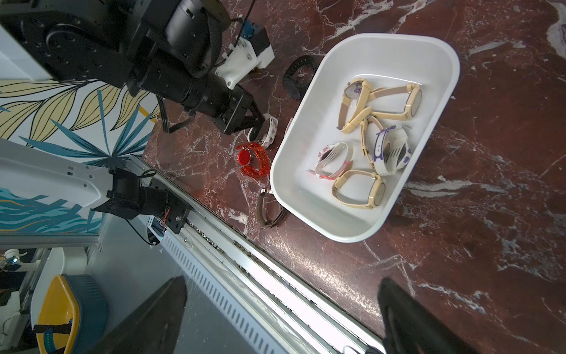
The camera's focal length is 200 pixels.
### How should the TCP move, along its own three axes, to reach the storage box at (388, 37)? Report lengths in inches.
The hand-frame displacement from the fingertips to the storage box at (388, 37) is 5.4 inches to the right, 4.7 inches up and 9.2 inches forward.

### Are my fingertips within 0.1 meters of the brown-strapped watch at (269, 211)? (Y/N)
N

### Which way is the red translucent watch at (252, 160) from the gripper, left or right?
The answer is left.

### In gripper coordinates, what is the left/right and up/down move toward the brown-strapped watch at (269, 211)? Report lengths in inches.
The sideways and vertical offset from the gripper's axis to the brown-strapped watch at (269, 211) is 0.7 inches to the left and 5.2 inches down.

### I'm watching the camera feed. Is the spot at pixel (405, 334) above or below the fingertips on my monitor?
In the 2D image, the spot at pixel (405, 334) is below the fingertips.

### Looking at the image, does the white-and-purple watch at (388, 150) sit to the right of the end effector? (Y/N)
Y

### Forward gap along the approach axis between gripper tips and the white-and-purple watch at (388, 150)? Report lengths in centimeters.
Roughly 17.9 centimeters ahead of the tips.

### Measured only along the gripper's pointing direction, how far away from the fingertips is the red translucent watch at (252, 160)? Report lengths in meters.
0.286 meters along the approach axis.

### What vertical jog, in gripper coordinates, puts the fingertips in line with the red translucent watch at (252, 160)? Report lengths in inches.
The up/down offset of the red translucent watch at (252, 160) from the tool axis, in the end effector's frame, is 2.3 inches down.

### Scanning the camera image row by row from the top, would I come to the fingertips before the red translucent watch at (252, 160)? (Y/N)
N.

